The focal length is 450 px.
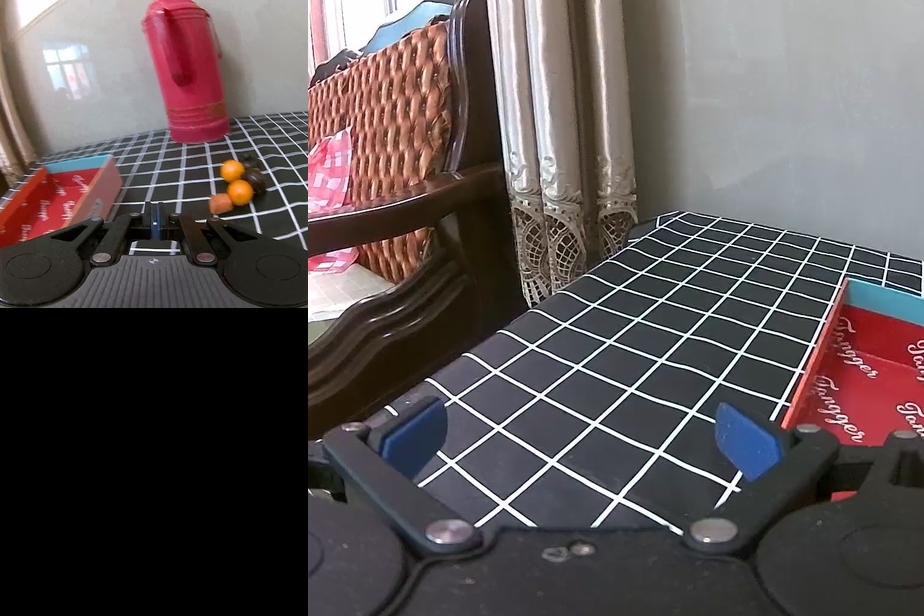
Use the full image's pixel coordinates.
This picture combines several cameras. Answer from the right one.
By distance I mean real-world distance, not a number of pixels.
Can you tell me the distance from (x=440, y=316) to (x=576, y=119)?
1.191 feet

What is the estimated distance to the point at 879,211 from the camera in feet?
1.57

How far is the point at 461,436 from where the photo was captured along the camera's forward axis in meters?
0.26

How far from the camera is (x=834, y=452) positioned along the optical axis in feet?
0.28

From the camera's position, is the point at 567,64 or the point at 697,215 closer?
the point at 567,64

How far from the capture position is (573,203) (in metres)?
0.58

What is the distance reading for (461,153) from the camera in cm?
64.7

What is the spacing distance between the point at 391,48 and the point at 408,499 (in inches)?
36.51

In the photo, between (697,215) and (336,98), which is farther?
(336,98)

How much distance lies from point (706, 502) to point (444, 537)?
0.605 ft

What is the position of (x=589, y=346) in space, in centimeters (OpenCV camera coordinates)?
(-2.0, 2.9, 34.6)

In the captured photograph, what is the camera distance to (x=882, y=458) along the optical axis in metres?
0.08

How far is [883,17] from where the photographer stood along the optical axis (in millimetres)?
370

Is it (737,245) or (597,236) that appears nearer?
(737,245)

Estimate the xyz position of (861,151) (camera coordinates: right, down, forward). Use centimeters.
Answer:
(30.2, -18.7, 46.3)

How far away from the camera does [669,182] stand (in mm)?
643

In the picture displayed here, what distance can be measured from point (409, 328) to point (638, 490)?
20.54 inches
